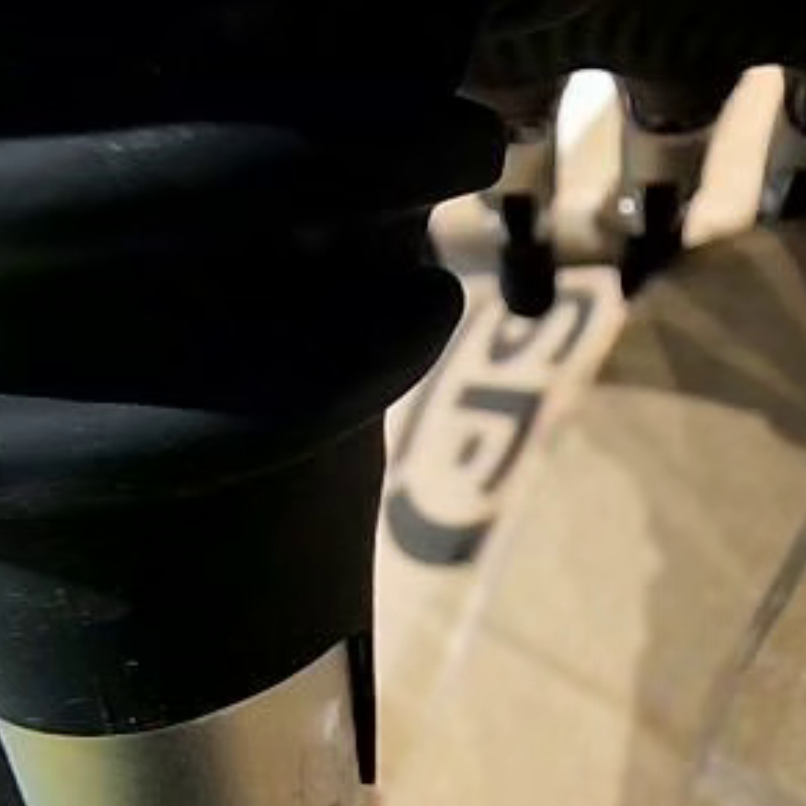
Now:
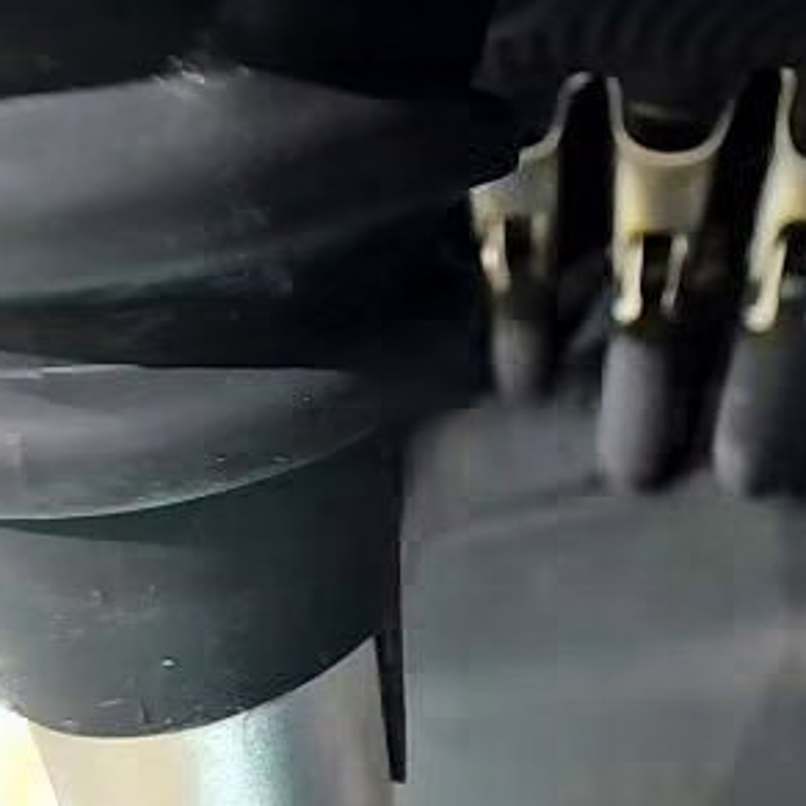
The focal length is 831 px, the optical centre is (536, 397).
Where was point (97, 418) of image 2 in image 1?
moved
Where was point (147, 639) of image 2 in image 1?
moved
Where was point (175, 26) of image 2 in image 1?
on the gripper
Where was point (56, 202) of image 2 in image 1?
moved
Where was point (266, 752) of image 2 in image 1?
moved
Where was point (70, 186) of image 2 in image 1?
moved
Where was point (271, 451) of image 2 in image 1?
on the gripper
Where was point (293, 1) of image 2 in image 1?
on the gripper
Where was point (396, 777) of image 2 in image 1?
on the gripper
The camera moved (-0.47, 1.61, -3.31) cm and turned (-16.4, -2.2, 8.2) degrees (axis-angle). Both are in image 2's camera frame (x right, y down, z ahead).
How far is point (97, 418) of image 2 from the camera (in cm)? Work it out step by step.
Match in image 1: it moved, so can't triangulate
Estimated depth ~ 5.7 cm
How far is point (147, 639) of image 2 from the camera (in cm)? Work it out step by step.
Match in image 1: it moved, so can't triangulate
Estimated depth ~ 7.2 cm
